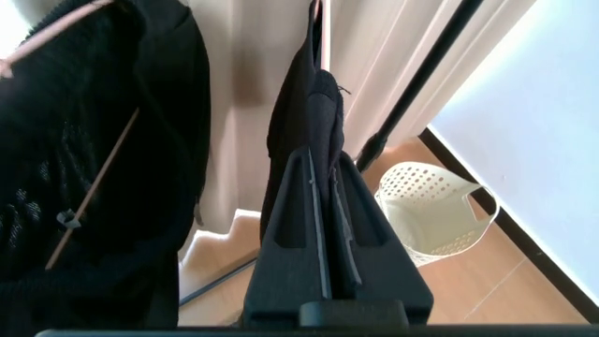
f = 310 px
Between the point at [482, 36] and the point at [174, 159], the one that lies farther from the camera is the point at [482, 36].
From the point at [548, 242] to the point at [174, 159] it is 1641 mm.
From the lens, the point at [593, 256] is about 1180 mm away.
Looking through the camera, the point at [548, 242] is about 1318 mm away.
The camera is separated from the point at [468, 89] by 1383 mm.
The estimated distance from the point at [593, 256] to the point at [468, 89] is 833 mm.
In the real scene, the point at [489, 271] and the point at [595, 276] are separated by 360 mm, point to point.
